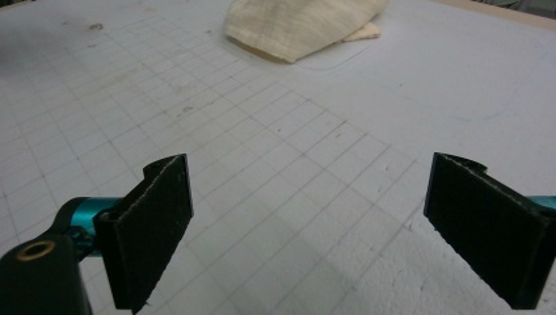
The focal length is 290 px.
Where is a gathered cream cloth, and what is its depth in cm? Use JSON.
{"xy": [289, 28], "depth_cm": 26.8}
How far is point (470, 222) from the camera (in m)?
0.080
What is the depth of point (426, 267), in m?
0.144
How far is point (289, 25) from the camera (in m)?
0.267
